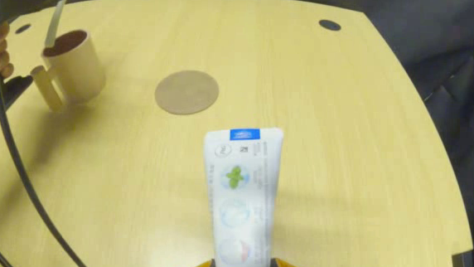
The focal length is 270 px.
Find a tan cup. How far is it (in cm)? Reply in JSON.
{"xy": [74, 64], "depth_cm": 27.9}
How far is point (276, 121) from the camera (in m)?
0.360
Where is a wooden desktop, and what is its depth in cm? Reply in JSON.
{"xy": [115, 172], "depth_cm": 29.2}
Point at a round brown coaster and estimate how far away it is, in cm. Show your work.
Position in the image: (186, 91)
Edge pixels: (155, 96), (218, 88)
Size in pixels = √((218 - 155)² + (96 - 88)²) = 64 px
Actual size ≈ 9.4 cm
Distance = focal length × actual size / size in pixels = 270 × 9.4 / 64 = 39.7 cm
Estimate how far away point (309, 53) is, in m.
0.466
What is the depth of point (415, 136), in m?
0.379
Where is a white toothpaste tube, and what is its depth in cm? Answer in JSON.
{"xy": [241, 213], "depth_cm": 12.0}
